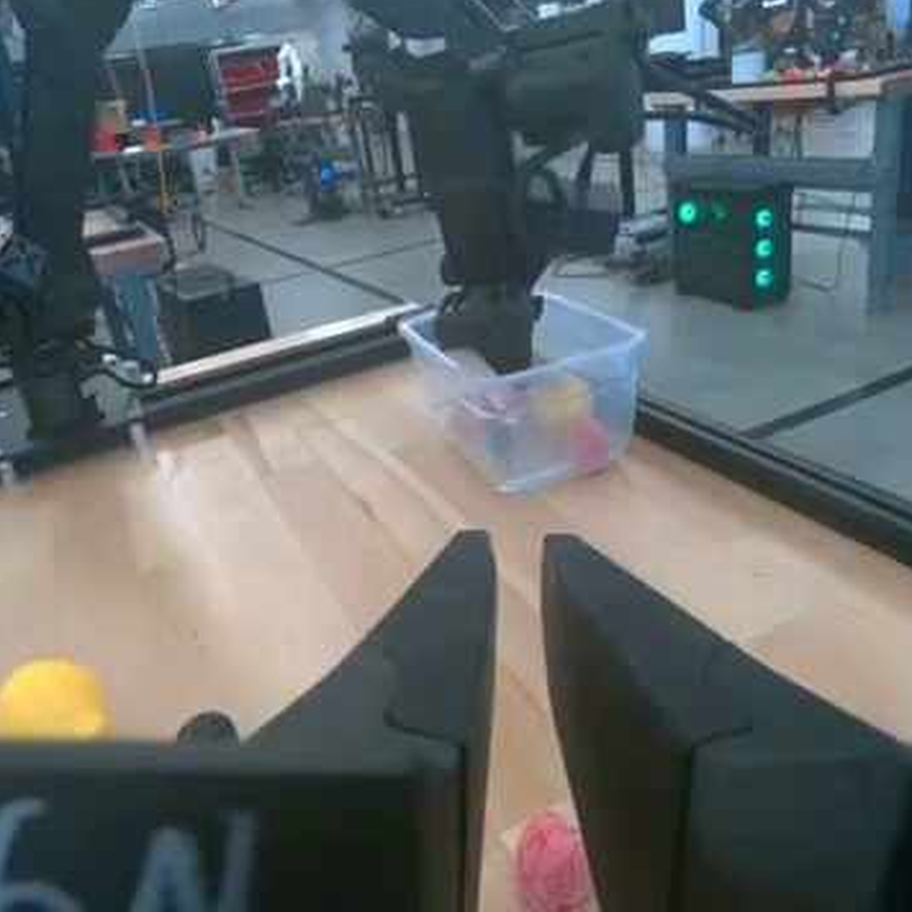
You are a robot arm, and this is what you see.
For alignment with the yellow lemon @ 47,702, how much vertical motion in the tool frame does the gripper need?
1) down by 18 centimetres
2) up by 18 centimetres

1

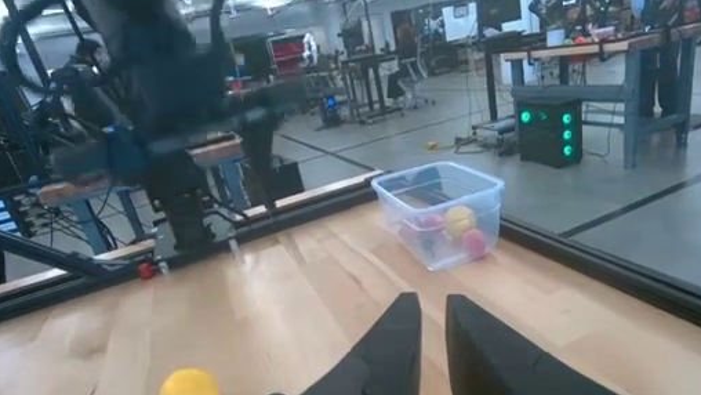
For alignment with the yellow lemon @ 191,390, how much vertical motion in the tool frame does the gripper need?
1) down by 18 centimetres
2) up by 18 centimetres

1

